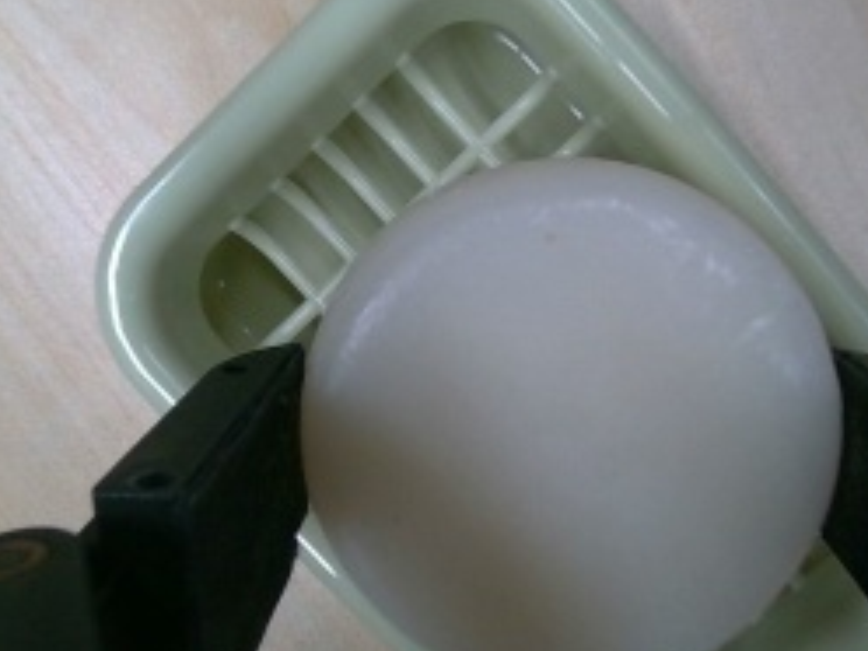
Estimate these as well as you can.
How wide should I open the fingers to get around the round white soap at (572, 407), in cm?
That'd be about 5.2 cm.
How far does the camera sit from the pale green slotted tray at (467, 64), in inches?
It's 4.5 in away.
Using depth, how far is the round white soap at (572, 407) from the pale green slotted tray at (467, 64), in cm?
They're about 6.6 cm apart.
